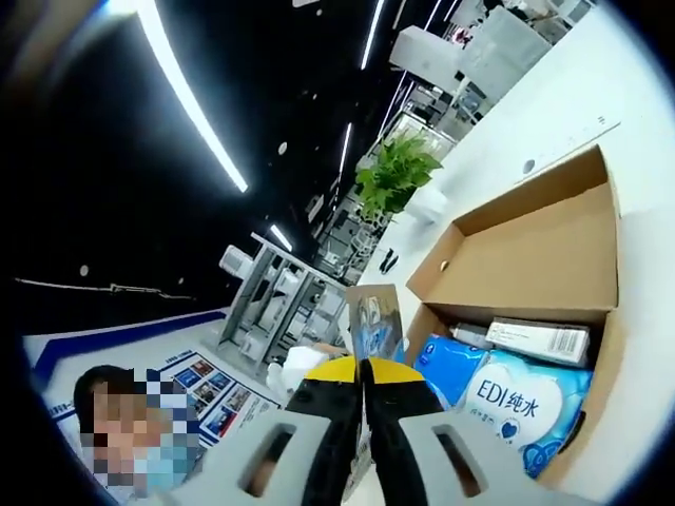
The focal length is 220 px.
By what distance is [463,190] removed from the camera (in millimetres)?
568

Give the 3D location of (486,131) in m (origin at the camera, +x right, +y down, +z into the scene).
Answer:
(0.443, -0.426, 0.564)

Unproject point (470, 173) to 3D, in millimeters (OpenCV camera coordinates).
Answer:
(344, -250, 565)

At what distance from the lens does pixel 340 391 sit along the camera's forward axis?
0.072 m

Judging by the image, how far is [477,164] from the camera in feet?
1.771

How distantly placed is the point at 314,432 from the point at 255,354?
2298 millimetres

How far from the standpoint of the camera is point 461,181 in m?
0.613

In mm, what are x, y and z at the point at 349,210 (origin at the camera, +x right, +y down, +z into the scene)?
(-133, -1137, 5290)

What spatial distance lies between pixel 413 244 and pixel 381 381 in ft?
2.467

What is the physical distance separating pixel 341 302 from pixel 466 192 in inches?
76.38

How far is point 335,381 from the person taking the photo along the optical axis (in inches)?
3.09

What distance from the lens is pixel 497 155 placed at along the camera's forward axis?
432 millimetres

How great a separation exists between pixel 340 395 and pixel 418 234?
0.779 metres

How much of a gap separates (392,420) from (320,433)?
2.3 cm

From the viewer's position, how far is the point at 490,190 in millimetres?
410

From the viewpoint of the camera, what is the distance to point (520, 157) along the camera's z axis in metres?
0.325

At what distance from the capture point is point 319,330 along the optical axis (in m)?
2.278
